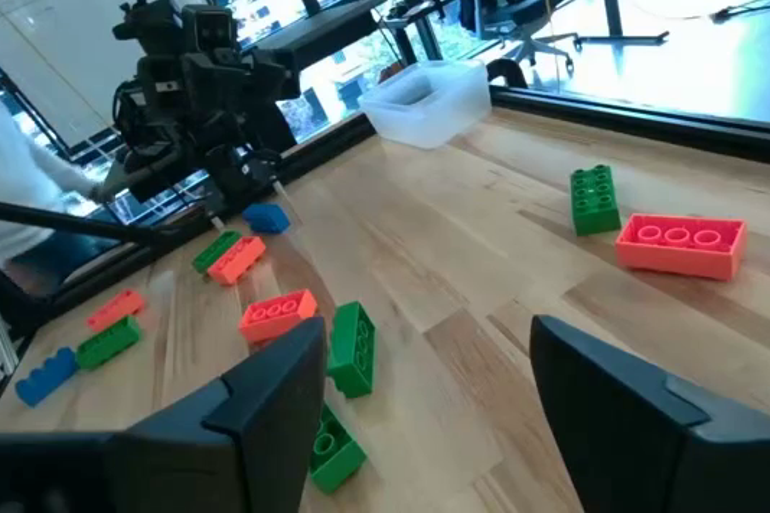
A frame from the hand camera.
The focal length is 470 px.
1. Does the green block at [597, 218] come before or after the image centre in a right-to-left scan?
before
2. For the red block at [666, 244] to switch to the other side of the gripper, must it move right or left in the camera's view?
left
